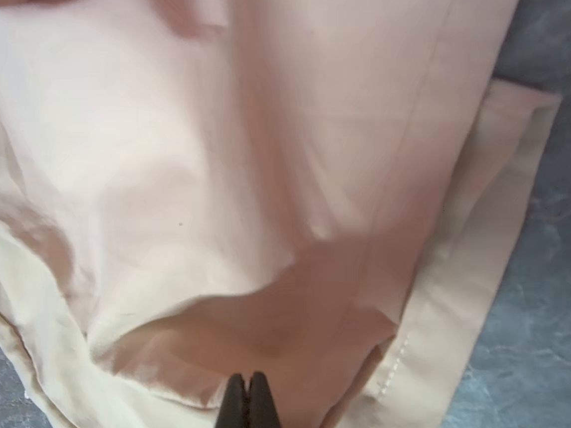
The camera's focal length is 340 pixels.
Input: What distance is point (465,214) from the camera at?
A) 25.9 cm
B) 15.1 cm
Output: B) 15.1 cm
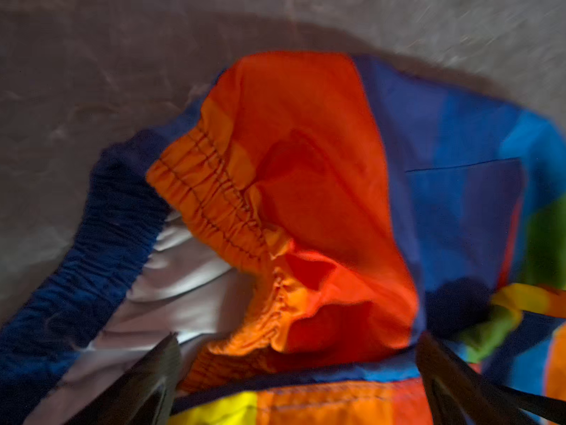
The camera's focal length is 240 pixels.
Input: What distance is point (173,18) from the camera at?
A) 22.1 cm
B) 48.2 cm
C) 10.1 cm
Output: C) 10.1 cm
